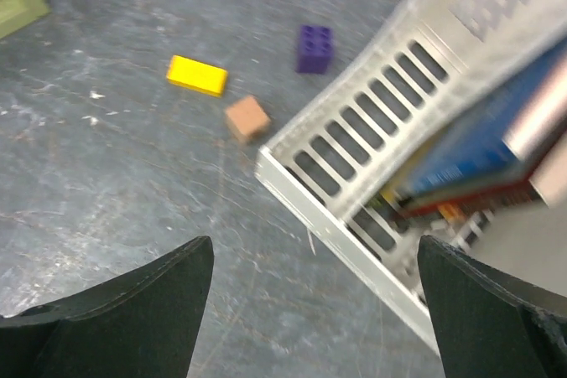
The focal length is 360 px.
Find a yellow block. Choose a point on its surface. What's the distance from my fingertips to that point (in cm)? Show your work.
Where the fingertips would meet: pixel (314, 243), depth ≈ 15.0 cm
Yellow block: pixel (200, 77), depth ≈ 34.7 cm
Ahead = object depth - fingertip depth = 34.7 - 15.0 = 19.7 cm
Right of the fingertips ≈ -11.2 cm
Down from the fingertips ≈ -13.7 cm
Straight-line distance = sqrt(ahead^2 + right^2 + down^2) = sqrt(19.7^2 + (-11.2)^2 + (-13.7)^2) = 26.5 cm
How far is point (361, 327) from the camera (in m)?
0.357
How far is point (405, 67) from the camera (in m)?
0.404
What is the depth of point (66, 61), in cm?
33.6
